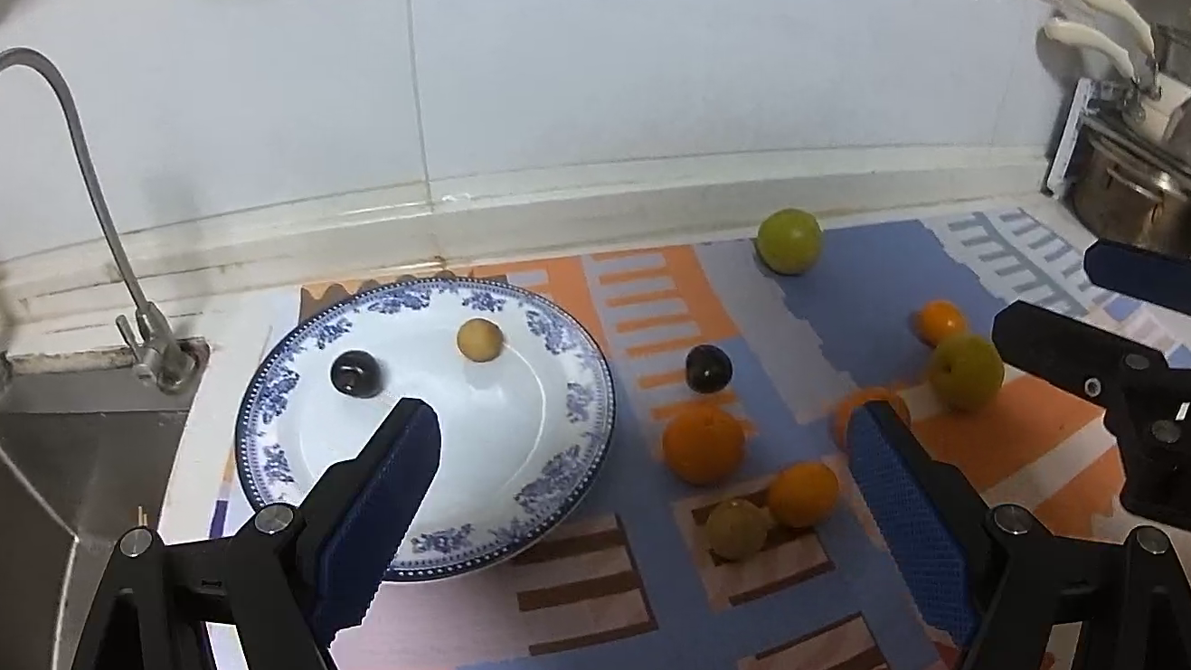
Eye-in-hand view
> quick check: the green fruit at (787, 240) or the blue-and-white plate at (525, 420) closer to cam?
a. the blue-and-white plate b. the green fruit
a
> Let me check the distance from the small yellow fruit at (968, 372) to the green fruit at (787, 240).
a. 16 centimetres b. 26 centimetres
a
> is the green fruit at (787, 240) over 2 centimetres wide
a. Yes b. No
a
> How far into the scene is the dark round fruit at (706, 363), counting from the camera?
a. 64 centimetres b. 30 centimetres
b
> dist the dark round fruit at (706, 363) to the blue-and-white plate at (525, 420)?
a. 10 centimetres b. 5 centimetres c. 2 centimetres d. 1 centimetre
a
